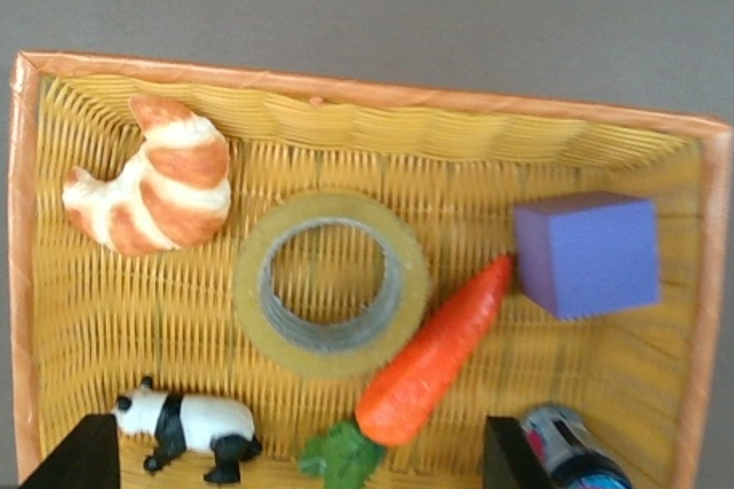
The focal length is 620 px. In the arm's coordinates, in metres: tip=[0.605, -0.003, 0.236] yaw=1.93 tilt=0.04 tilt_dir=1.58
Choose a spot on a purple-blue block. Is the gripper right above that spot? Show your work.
Purple-blue block: at (585, 244)
Where the gripper would land: (311, 275)
Error right in the picture ≈ 0.154 m
Error up in the picture ≈ 0.026 m
Picture right, in the arm's axes = (cos(yaw), sin(yaw)) = (cos(1.93), sin(1.93)) = (-0.352, 0.936)
Picture up, in the arm's axes = (-sin(yaw), cos(yaw)) = (-0.936, -0.352)
Move = error right * picture right + error up * picture up = 0.154 * (-0.352, 0.936) + 0.026 * (-0.936, -0.352) = (-0.079, 0.135) m
Target = tip + move = (0.605, -0.003) + (-0.079, 0.135) = (0.526, 0.132) m
Length of the move = sqrt((-0.079)^2 + 0.135^2) = 0.156 m
Lined up (within 0.02 m)? 0.156 >= 0.02, so no
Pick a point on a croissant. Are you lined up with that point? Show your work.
Croissant: at (169, 199)
Where the gripper would land: (311, 275)
Error right in the picture ≈ -0.077 m
Error up in the picture ≈ 0.056 m
Picture right, in the arm's axes = (cos(yaw), sin(yaw)) = (cos(1.93), sin(1.93)) = (-0.352, 0.936)
Picture up, in the arm's axes = (-sin(yaw), cos(yaw)) = (-0.936, -0.352)
Move = error right * picture right + error up * picture up = -0.077 * (-0.352, 0.936) + 0.056 * (-0.936, -0.352) = (-0.025, -0.092) m
Target = tip + move = (0.605, -0.003) + (-0.025, -0.092) = (0.580, -0.095) m
Length of the move = sqrt((-0.025)^2 + (-0.092)^2) = 0.095 m
Lined up (within 0.02 m)? 0.095 >= 0.02, so no
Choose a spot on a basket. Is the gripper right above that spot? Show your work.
Basket: at (101, 319)
Where the gripper would land: (311, 275)
Error right in the picture ≈ -0.136 m
Error up in the picture ≈ -0.023 m
Picture right, in the arm's axes = (cos(yaw), sin(yaw)) = (cos(1.93), sin(1.93)) = (-0.352, 0.936)
Picture up, in the arm's axes = (-sin(yaw), cos(yaw)) = (-0.936, -0.352)
Move = error right * picture right + error up * picture up = -0.136 * (-0.352, 0.936) + (-0.023) * (-0.936, -0.352) = (0.069, -0.119) m
Target = tip + move = (0.605, -0.003) + (0.069, -0.119) = (0.674, -0.122) m
Length of the move = sqrt(0.069^2 + (-0.119)^2) = 0.138 m
Lined up (within 0.02 m)? 0.138 >= 0.02, so no
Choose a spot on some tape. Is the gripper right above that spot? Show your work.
Tape: at (354, 347)
Where the gripper would land: (311, 275)
Error right in the picture ≈ 0.025 m
Error up in the picture ≈ -0.035 m
Picture right, in the arm's axes = (cos(yaw), sin(yaw)) = (cos(1.93), sin(1.93)) = (-0.352, 0.936)
Picture up, in the arm's axes = (-sin(yaw), cos(yaw)) = (-0.936, -0.352)
Move = error right * picture right + error up * picture up = 0.025 * (-0.352, 0.936) + (-0.035) * (-0.936, -0.352) = (0.024, 0.036) m
Target = tip + move = (0.605, -0.003) + (0.024, 0.036) = (0.629, 0.033) m
Length of the move = sqrt(0.024^2 + 0.036^2) = 0.043 m
Lined up (within 0.02 m)? 0.043 >= 0.02, so no
